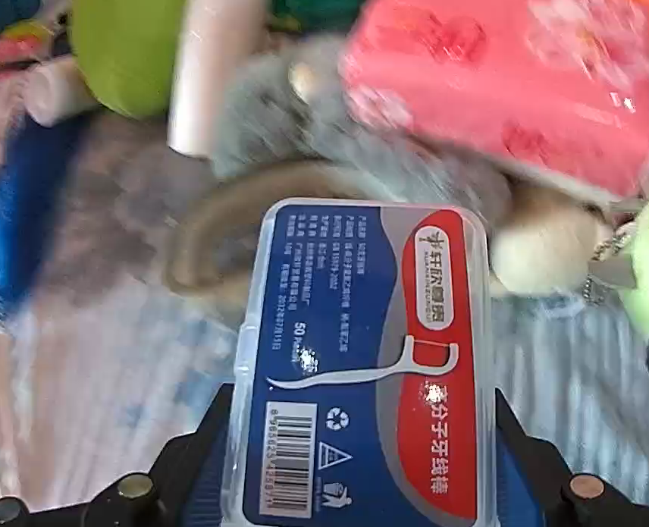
Query: Work out how far point [218, 310] is from point [200, 282]. In cm, please. Answer in JSON.
Result: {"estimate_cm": 1.6}
Query: Work out how far point [568, 139] is from point [103, 179]. In cm, please. Answer in JSON.
Result: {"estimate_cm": 27.5}
Query: Work out how far point [427, 179] is from point [396, 521]. In cm, please. Answer in JSON.
Result: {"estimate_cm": 12.3}
Query: How far does point [568, 139] lie from the point of view of this shot in cm? Answer in JSON.
Result: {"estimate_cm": 13.4}
Query: How far is point [200, 282] from me, looking through this camera in cm? Answer in JSON.
Result: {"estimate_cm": 18.9}
Query: Depth reading at point [427, 179] in cm? Answer in JSON.
Result: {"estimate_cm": 17.0}
Query: Need the camera-distance difference: point [103, 179] minus point [518, 120]. In cm, please. Answer in JSON.
Result: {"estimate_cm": 14.4}
